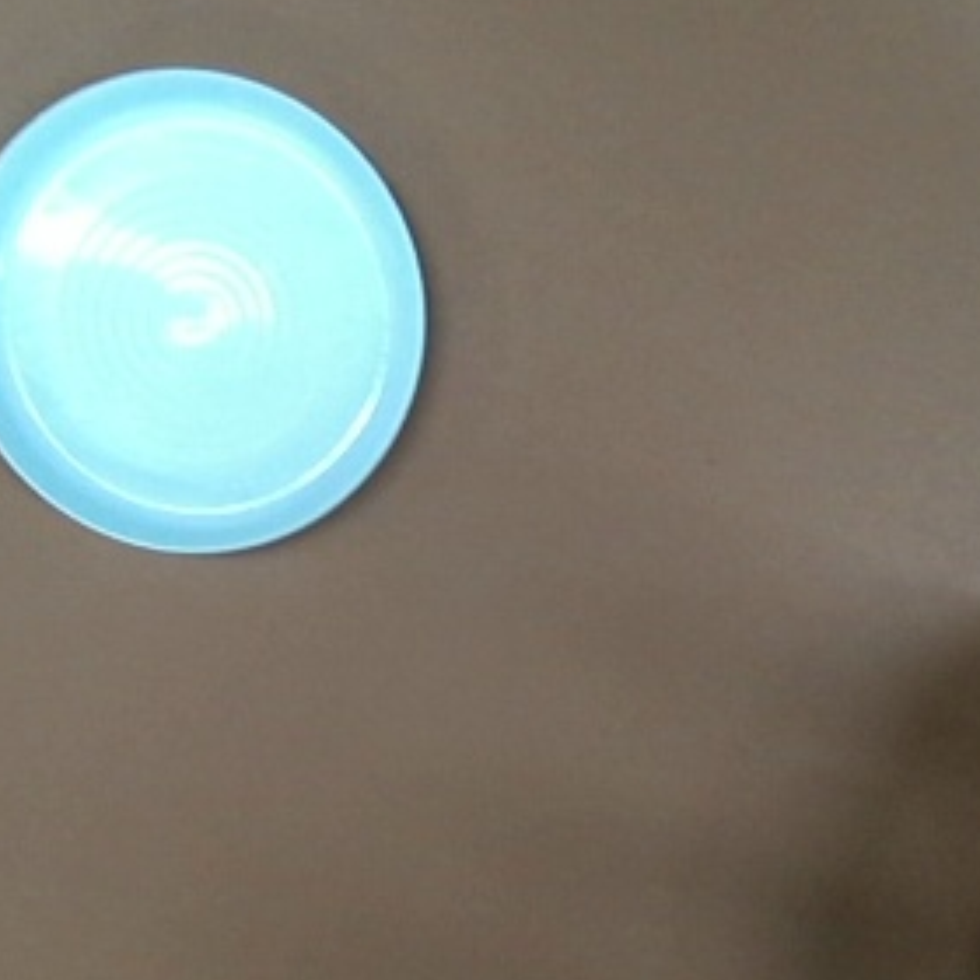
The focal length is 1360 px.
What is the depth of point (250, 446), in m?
0.555
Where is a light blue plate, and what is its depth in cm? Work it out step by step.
Pixel: (187, 295)
Edge pixels: (187, 71), (187, 551)
Apparent span = 551 - 71 = 480 px
Real span: about 18.5 cm
Depth = focal length * real span / apparent span = 1360 * 18.5 / 480 = 52.4 cm
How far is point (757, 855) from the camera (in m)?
0.609
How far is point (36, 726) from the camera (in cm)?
57.9
